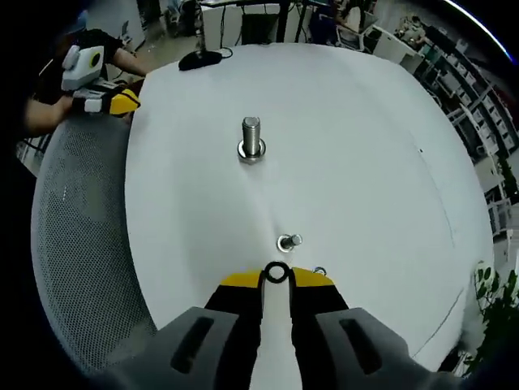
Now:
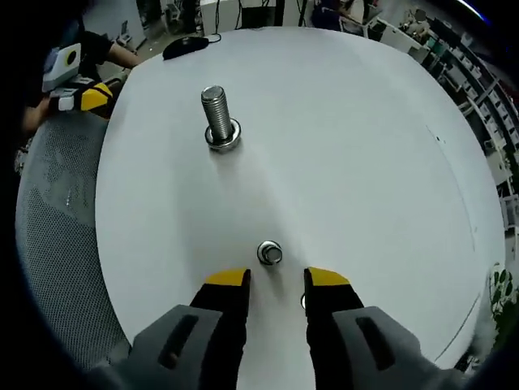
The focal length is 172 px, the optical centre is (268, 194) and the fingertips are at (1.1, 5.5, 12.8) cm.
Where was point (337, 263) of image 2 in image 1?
[331, 264]
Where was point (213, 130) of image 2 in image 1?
[245, 147]
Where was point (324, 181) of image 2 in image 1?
[325, 189]
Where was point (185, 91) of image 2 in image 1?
[204, 102]
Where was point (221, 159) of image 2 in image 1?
[249, 169]
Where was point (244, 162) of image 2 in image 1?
[267, 173]
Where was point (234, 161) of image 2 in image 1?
[259, 172]
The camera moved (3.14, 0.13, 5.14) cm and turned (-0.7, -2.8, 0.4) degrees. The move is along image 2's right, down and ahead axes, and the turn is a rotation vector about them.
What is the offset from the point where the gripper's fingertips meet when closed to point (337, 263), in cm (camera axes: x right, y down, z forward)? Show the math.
In image 1: (331, 264)
Lens distortion: too large to triangulate
Depth ≈ 13.5 cm
Right of the camera ≈ 6.1 cm
Down from the camera ≈ 6.1 cm
Offset = (right, down, depth) - fingertips = (6.1, 6.1, 13.5) - (1.1, 5.5, 12.8) = (5.0, 0.6, 0.7) cm
Between the fingers? maybe
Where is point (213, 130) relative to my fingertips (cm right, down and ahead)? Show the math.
In image 1: (245, 147)
Lens distortion: too large to triangulate
Depth ≈ 14.1 cm
Right of the camera ≈ -5.0 cm
Down from the camera ≈ -5.8 cm
Offset = (right, down, depth) - fingertips = (-5.0, -5.8, 14.1) - (1.1, 5.5, 12.8) = (-6.1, -11.3, 1.3) cm
Between the fingers? no
